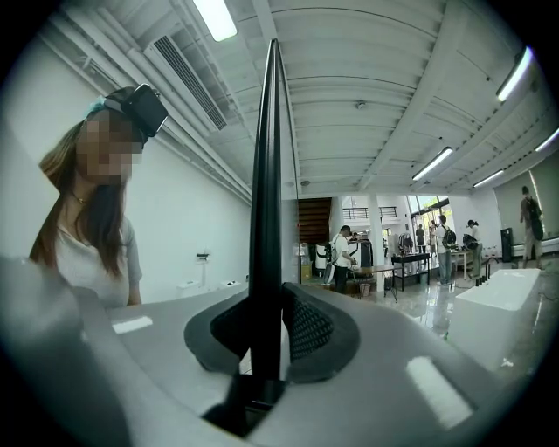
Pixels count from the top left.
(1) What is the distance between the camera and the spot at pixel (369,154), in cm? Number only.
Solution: 193.1
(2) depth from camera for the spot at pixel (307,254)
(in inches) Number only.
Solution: 152.4
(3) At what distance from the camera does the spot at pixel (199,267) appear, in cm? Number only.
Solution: 188.1
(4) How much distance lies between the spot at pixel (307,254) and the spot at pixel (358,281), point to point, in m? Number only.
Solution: 1.608
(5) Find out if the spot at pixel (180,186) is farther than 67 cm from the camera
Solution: yes
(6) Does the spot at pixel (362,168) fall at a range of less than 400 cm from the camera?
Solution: yes
